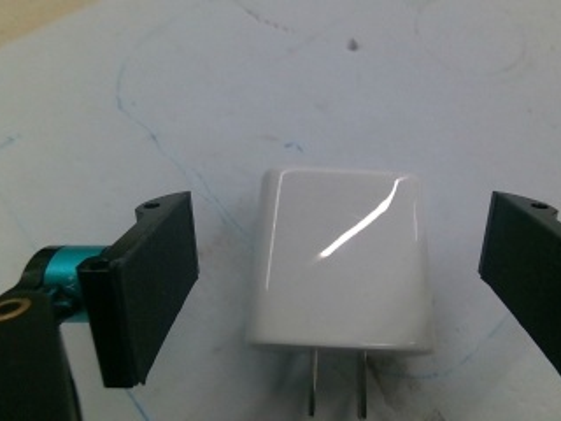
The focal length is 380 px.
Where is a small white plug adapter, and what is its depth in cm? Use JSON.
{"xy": [340, 258], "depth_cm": 9.8}
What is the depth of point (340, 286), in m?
0.095
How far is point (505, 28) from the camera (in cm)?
17.5
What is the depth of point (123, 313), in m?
0.068
